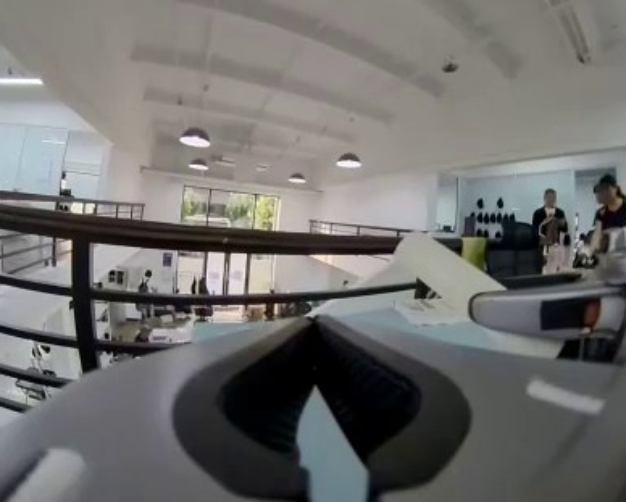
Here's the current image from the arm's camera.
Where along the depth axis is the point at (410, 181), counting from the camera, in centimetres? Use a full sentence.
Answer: The camera is separated from the point at (410, 181) by 456.4 cm.
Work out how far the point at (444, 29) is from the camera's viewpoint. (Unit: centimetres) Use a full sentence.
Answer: The estimated depth of the point at (444, 29) from the camera is 204.4 cm.
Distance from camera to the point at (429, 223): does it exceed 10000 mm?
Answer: nope
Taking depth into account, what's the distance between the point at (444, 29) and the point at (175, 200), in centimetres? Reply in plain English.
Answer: Straight-line distance, the point at (444, 29) to the point at (175, 200): 638.6 cm.
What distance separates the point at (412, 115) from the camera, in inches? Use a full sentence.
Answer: The point at (412, 115) lies at roughly 167.1 in from the camera.
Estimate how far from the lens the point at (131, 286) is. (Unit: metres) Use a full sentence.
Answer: In camera coordinates, the point at (131, 286) has a depth of 5.155 m.
